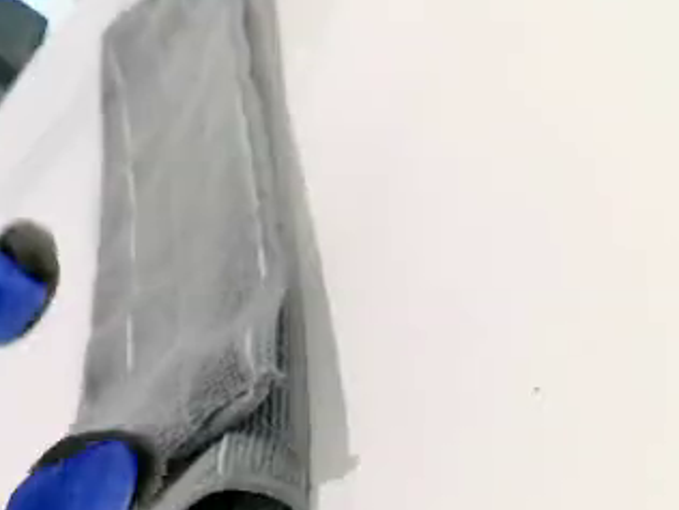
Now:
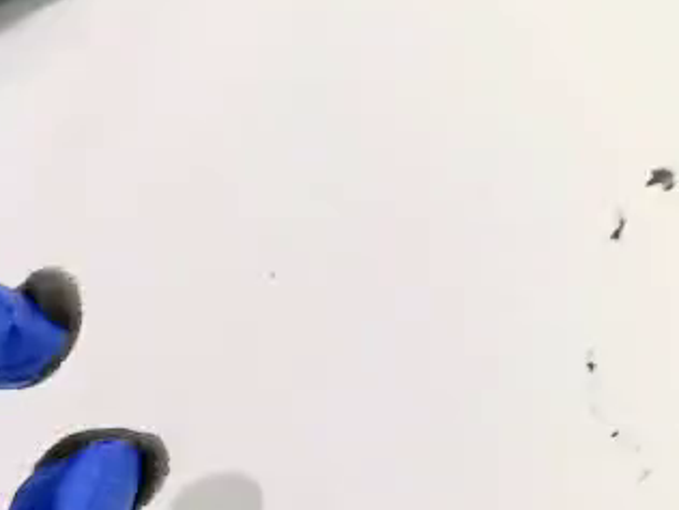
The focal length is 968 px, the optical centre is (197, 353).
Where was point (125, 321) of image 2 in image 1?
[388, 455]
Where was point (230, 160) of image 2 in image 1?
[473, 297]
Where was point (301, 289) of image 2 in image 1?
[568, 405]
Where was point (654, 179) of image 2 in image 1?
out of view
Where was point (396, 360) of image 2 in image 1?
out of view
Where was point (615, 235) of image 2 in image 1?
out of view
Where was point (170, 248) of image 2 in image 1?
[424, 384]
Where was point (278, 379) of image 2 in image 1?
[557, 493]
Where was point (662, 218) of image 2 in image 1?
out of view
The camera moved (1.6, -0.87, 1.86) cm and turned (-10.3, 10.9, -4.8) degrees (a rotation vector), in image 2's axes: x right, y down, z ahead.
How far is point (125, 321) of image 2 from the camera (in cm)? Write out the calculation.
Same point in image 1: (388, 455)
Lens distortion: small
With the camera's turn undone = (388, 455) rotated by (10.3, -10.9, 4.8) degrees = (199, 288)
Shift in x = 199 - 125 = 74 px
Pixels from centre = 199 - 197 = 2 px
Depth = (focal length · move right - pixels from centre · move ahead) / shift = (968 · 1.6 - 2 · 1.86) / 74 = (1548.8 - 3.72) / 74 = 1545.08 / 74 = 20.9 cm
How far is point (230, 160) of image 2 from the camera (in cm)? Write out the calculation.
Same point in image 1: (473, 297)
Lens distortion: small
With the camera's turn undone = (473, 297) rotated by (10.3, -10.9, 4.8) degrees = (297, 139)
Shift in x = 297 - 230 = 67 px
Pixels from centre = 297 - 197 = 100 px
Depth = (focal length · move right - pixels from centre · move ahead) / shift = (968 · 1.6 - 100 · 1.86) / 67 = (1548.8 - 186) / 67 = 1362.8 / 67 = 20.3 cm
